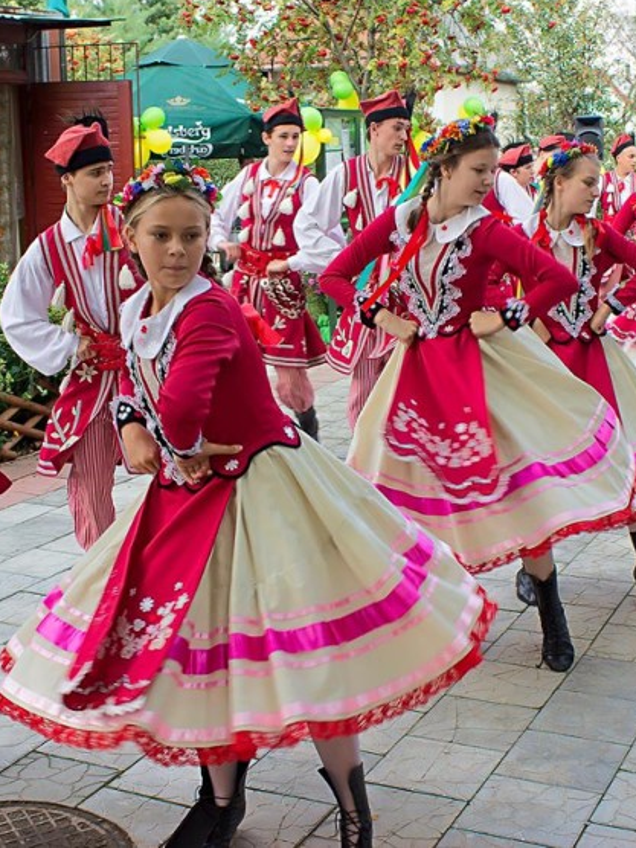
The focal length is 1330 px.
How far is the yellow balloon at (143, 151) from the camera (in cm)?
1123.4
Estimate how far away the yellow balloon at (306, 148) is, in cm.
1101.6
